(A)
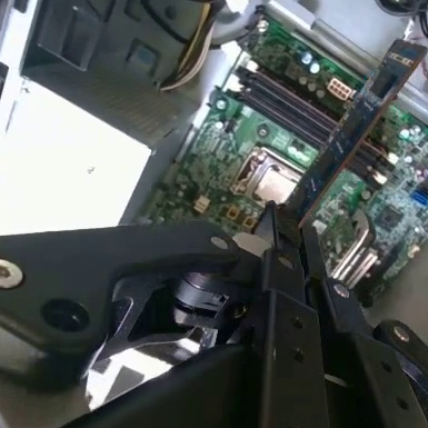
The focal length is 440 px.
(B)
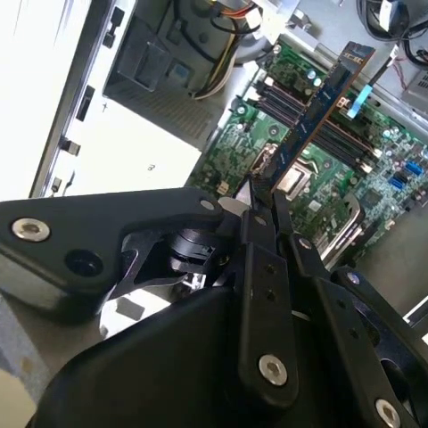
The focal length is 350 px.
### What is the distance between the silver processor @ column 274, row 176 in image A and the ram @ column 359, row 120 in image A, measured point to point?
The estimated distance from the ram @ column 359, row 120 in image A to the silver processor @ column 274, row 176 in image A is 26.0 centimetres.

